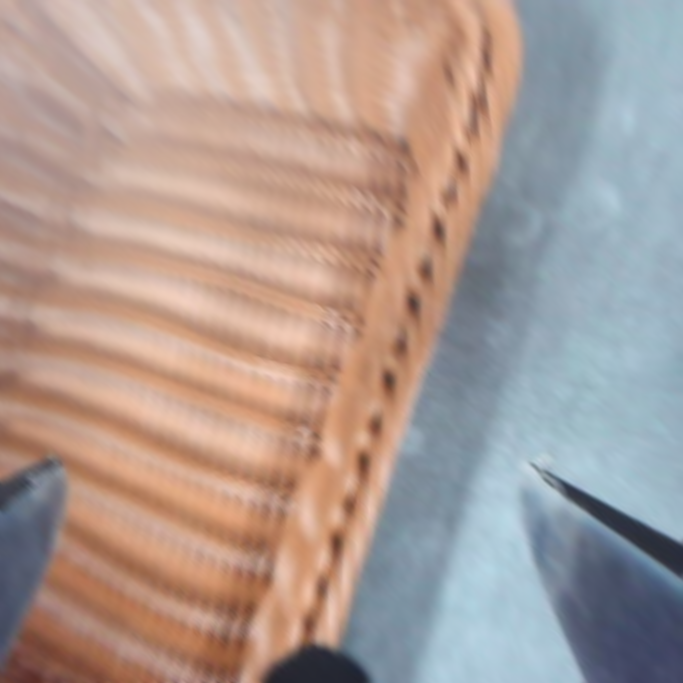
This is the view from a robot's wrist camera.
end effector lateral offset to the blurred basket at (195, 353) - Left by 0.042 metres.
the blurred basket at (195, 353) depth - 0.250 metres.
